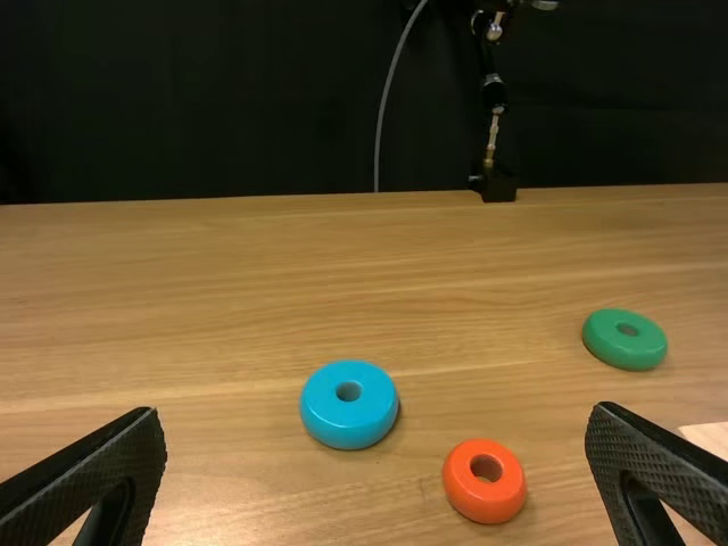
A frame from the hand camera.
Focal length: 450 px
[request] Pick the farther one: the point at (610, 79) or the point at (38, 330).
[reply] point at (610, 79)
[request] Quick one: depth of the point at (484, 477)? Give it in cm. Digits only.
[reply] 23.9
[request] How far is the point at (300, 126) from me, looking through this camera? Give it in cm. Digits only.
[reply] 65.5
